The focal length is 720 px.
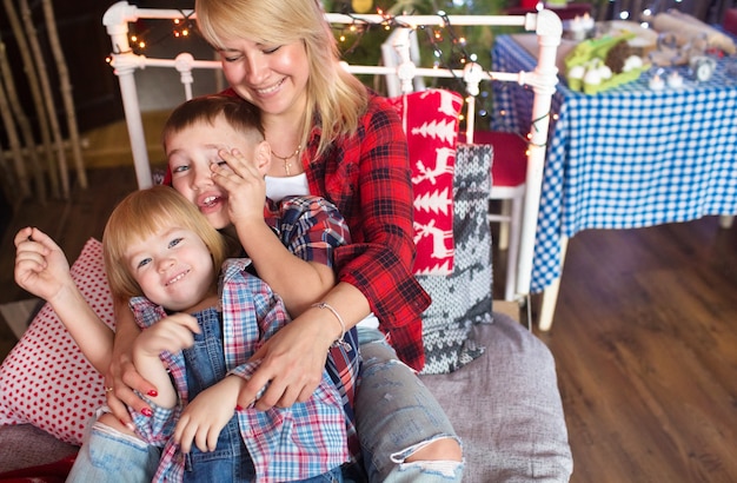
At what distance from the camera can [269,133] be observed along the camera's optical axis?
1532 millimetres

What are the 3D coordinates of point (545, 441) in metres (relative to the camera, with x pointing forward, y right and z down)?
(1.44, 0.35, 0.40)

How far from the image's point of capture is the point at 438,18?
168 cm

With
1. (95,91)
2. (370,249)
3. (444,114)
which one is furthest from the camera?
(95,91)

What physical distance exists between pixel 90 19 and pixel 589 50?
2.84m

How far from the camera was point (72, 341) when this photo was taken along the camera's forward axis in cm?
154

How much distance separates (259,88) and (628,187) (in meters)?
1.40

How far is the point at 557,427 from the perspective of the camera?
1498 mm

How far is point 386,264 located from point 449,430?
31 cm

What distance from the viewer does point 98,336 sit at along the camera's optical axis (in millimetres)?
1339

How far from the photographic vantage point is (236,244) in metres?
1.40

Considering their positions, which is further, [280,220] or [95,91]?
[95,91]

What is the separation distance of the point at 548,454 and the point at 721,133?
1385 mm

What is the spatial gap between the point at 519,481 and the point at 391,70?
40.3 inches

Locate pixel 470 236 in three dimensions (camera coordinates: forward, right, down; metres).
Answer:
(1.74, 0.25, -0.01)

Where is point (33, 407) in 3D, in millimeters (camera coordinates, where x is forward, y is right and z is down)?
(1465, -679, 335)

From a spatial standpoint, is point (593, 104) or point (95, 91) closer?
point (593, 104)

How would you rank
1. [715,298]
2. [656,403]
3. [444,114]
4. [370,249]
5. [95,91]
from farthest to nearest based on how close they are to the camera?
[95,91] > [715,298] > [656,403] > [444,114] > [370,249]

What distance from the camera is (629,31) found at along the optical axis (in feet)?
8.76

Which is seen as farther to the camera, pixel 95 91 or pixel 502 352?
pixel 95 91

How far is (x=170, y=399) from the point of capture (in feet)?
3.90

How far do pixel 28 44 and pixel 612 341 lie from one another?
10.4ft

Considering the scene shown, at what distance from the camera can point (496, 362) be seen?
1.67 meters
